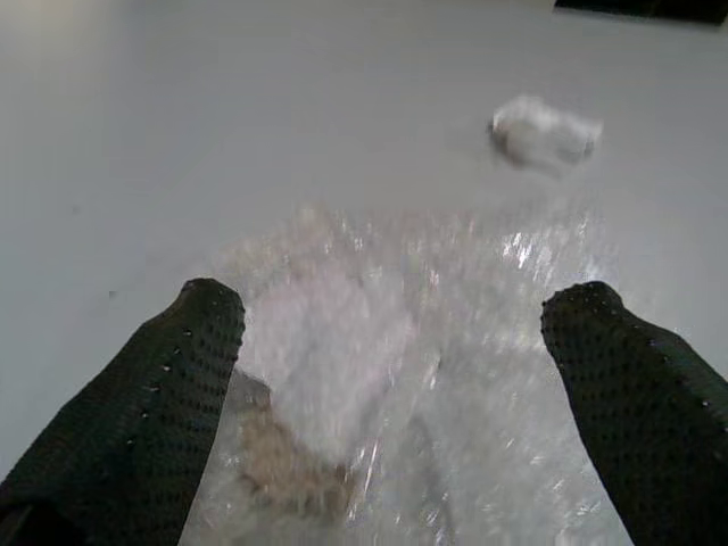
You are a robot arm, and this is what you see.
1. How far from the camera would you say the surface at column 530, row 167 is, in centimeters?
Around 31.2 cm.
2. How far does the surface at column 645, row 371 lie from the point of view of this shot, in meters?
0.070 m from the camera.
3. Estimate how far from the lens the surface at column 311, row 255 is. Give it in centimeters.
About 21.7 cm from the camera.
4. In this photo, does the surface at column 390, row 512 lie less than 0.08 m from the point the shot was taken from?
no
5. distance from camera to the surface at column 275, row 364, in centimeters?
That's 15.8 cm.
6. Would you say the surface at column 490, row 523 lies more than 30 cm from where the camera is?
no
